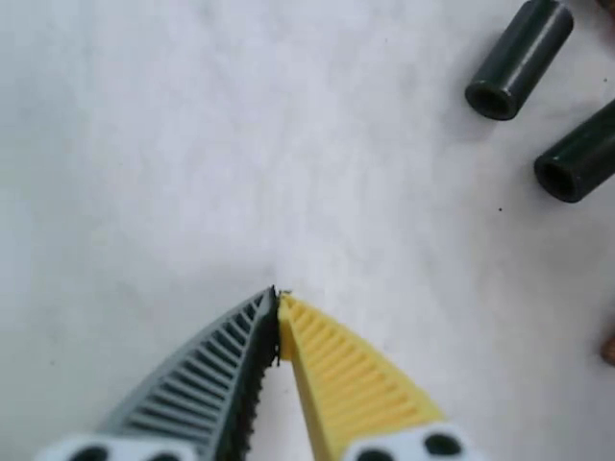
The z-distance from the camera to the spot at pixel column 237, row 361 is 10.0cm.
Measured from the camera, the spot at pixel column 545, row 335 is 13.8cm away.
In this image, the depth of the spot at pixel column 474, row 213 is roughly 14.4cm.
Relative to the camera, the spot at pixel column 381, row 84 sits at a depth of 15.1cm.
The spot at pixel column 477, row 263 and the spot at pixel column 302, row 75 sit about 8.8cm from each other.
Between the spot at pixel column 237, row 361 and the spot at pixel column 545, row 335, the distance is 9.9cm.
